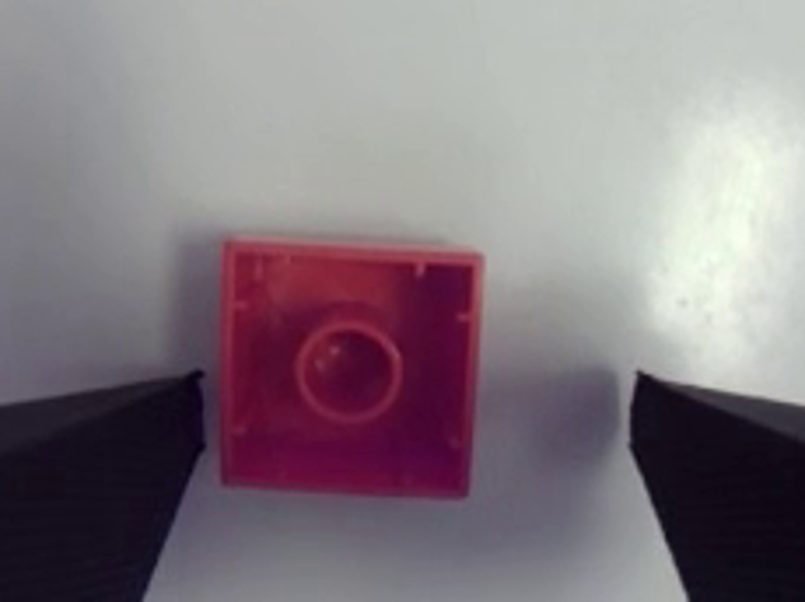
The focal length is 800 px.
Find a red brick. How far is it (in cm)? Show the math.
Location: (348, 369)
Opposite edges: (218, 362), (476, 374)
Size in the image = sqrt((476 - 218)^2 + (374 - 362)^2) = 258 px
Real size ≈ 3.5 cm
Distance = focal length * real size / size in the image = 800 * 3.5 / 258 = 10.9 cm
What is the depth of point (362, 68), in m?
0.118
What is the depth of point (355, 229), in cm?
11.9
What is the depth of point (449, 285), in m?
0.108
